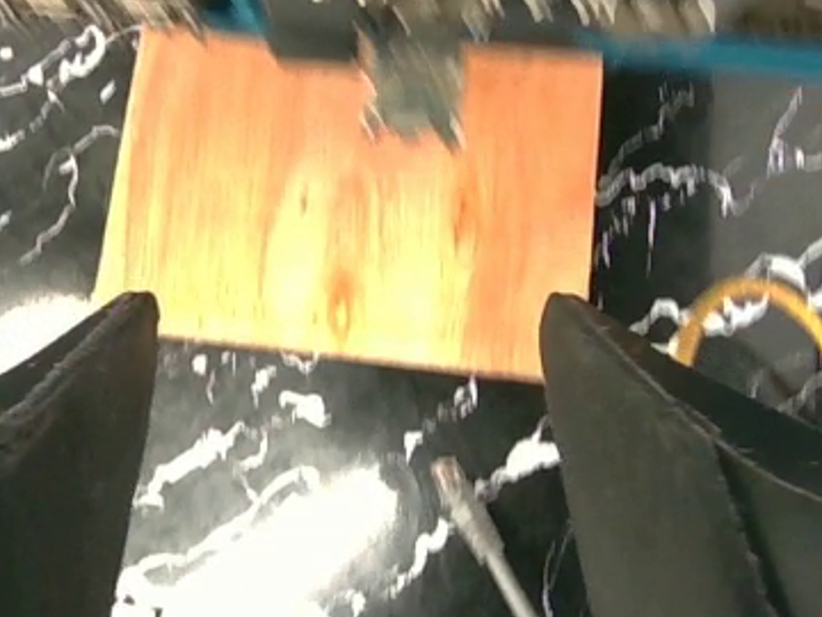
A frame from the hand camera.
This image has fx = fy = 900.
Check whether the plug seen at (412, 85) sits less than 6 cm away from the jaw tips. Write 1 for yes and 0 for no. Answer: 1
